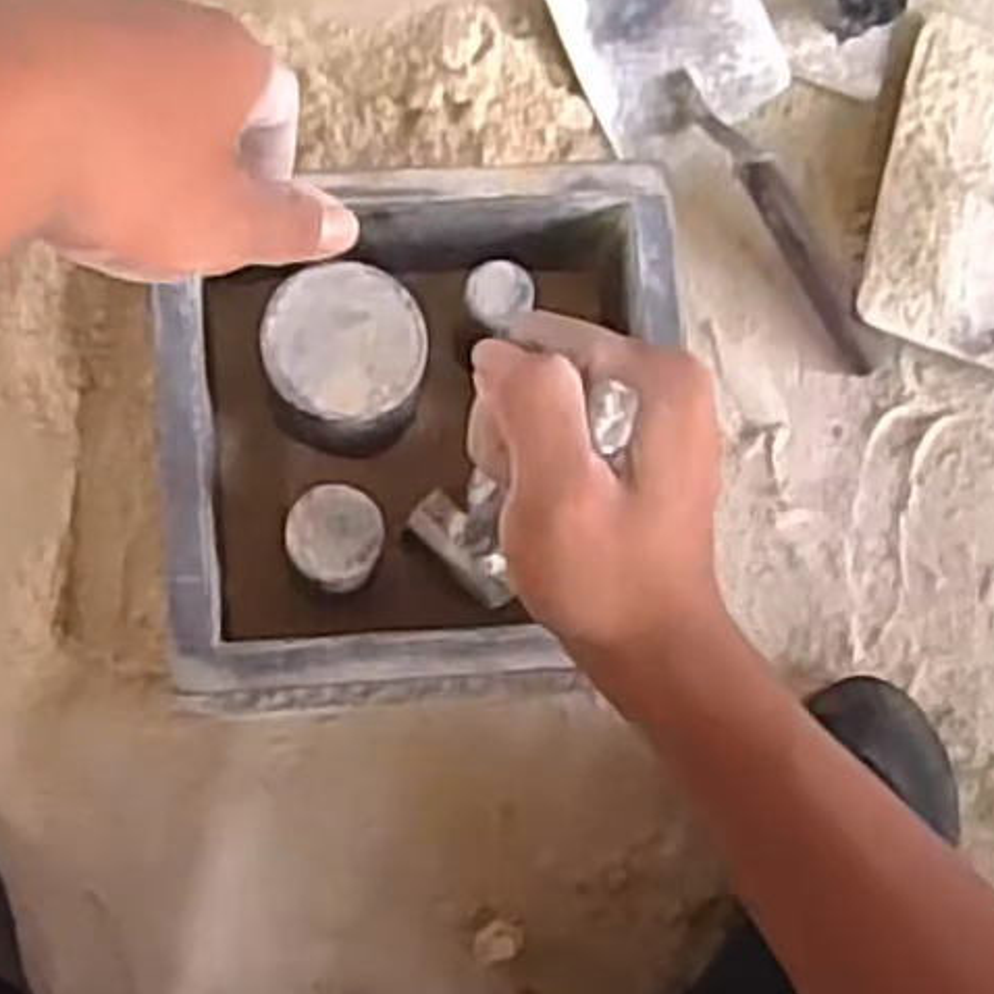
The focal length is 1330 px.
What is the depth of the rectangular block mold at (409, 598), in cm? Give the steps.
Endpoints: (416, 169), (416, 693)
Real size ≈ 25.7 cm
Size in pixels = 693 - 169 = 524 px
Distance = focal length × real size / size in pixels = 1330 × 25.7 / 524 = 65.2 cm
